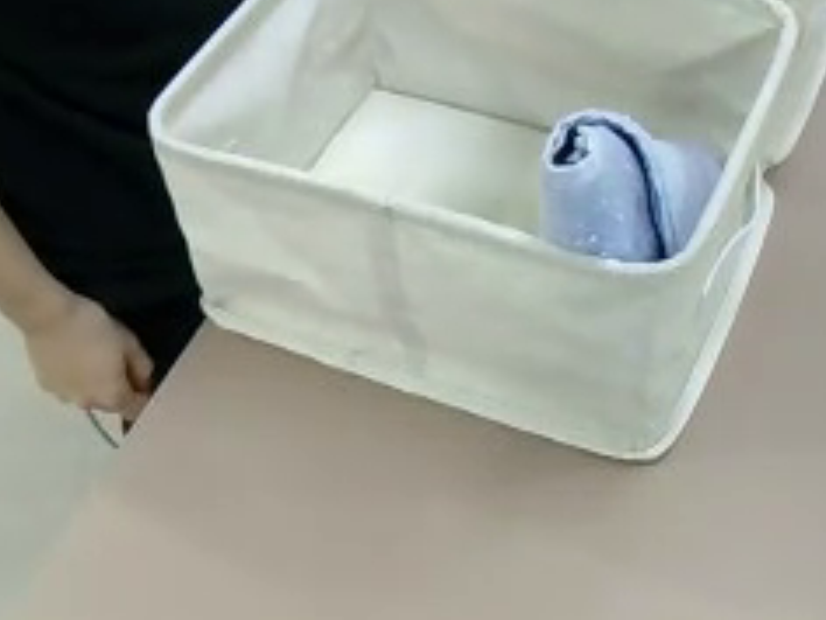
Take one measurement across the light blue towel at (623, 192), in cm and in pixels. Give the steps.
Physical span ≈ 5.7 cm
Edges: (602, 256), (644, 130)
Span in pixels = √((644 - 602)² + (256 - 130)²) = 133 px
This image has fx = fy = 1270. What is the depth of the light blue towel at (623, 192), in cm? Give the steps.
Distance from the camera = focal length × physical span / span in pixels = 1270 × 5.7 / 133 = 54.4 cm
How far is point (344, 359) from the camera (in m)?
0.671
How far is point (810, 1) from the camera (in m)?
0.650
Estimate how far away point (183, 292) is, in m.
0.946
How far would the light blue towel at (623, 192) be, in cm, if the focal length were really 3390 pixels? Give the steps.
Distance from the camera = focal length × physical span / span in pixels = 3390 × 5.7 / 133 = 145.3 cm
